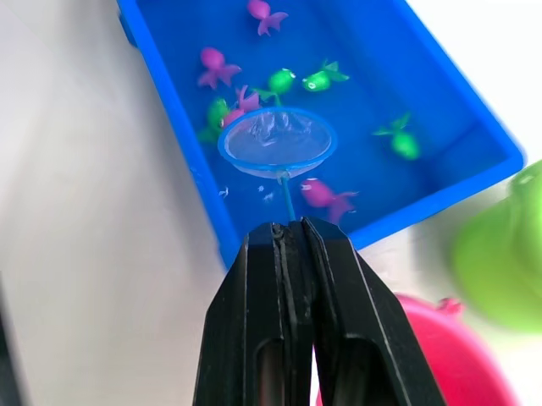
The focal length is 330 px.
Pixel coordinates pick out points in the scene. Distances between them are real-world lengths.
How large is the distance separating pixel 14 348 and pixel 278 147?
0.218m

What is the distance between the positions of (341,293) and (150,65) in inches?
7.89

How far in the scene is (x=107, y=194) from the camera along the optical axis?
25.4 cm

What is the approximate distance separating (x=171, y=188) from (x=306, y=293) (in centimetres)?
21.3

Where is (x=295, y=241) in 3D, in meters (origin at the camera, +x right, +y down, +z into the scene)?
(0.006, 0.010, 0.078)

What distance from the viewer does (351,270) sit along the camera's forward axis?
6.6 cm

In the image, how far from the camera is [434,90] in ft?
0.747

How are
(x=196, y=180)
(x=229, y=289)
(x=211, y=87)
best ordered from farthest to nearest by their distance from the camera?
1. (x=211, y=87)
2. (x=196, y=180)
3. (x=229, y=289)

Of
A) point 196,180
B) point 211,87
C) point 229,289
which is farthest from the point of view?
point 211,87

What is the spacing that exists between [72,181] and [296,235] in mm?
237

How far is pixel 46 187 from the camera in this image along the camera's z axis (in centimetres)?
25.1

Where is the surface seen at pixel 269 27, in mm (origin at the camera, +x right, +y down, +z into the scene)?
(-1, -153, 289)

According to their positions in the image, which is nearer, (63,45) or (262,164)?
(262,164)

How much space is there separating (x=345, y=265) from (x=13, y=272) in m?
0.258

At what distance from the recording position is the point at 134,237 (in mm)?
245

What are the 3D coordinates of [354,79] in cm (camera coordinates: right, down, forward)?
(7.1, -10.3, 28.0)

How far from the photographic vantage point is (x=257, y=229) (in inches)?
3.19

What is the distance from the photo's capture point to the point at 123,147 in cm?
26.7

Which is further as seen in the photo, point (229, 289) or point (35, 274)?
point (35, 274)

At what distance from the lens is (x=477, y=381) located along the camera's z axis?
174 mm

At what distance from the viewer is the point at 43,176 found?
253 mm

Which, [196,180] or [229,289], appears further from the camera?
[196,180]

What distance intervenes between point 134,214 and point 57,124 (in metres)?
0.103
